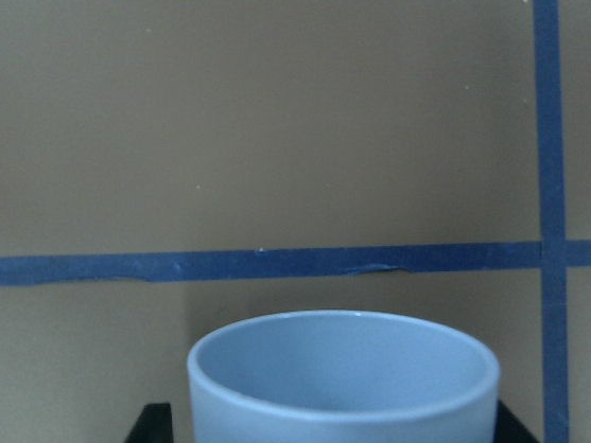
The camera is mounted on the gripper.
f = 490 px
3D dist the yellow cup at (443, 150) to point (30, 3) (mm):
no yellow cup visible
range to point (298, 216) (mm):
170
